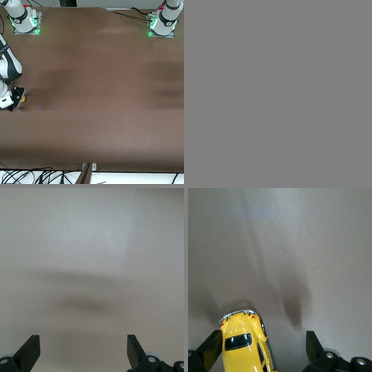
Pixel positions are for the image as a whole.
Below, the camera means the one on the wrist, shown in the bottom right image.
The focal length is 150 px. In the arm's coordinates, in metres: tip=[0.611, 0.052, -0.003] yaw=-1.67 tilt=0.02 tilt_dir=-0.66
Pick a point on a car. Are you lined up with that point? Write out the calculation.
Car: pixel (242, 341)
Where the gripper would land: (265, 334)
Error right in the picture ≈ -0.020 m
Error up in the picture ≈ 0.007 m (measured parallel to the ground, though from here the point appears below the landing spot)
Picture right, in the arm's axes = (cos(yaw), sin(yaw)) = (cos(-1.67), sin(-1.67)) = (-0.099, -0.995)
Picture up, in the arm's axes = (-sin(yaw), cos(yaw)) = (0.995, -0.099)
Move = error right * picture right + error up * picture up = -0.020 * (-0.099, -0.995) + 0.007 * (0.995, -0.099) = (0.009, 0.019) m
New position = tip + move = (0.611, 0.052) + (0.009, 0.019) = (0.620, 0.071) m
Distance to move = sqrt(0.009^2 + 0.019^2) = 0.021 m
Lined up (within 0.02 m)? 0.021 >= 0.02, so no
